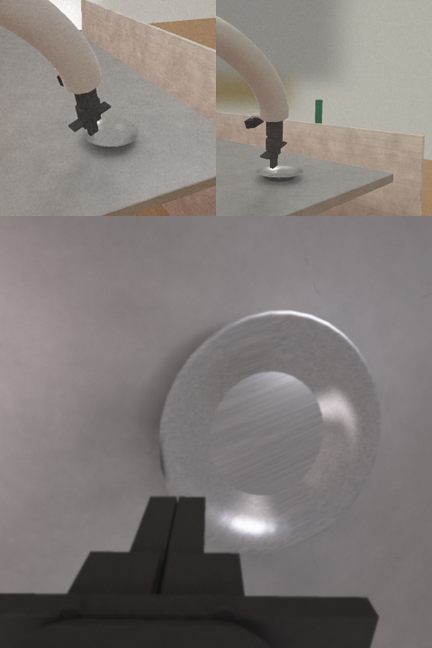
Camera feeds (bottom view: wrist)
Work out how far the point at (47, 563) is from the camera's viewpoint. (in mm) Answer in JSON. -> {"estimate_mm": 157}
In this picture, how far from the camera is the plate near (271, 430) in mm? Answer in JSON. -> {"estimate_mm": 181}
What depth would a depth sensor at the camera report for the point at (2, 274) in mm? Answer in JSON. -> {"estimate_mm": 130}
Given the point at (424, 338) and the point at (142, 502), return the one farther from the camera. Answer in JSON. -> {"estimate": "point at (424, 338)"}
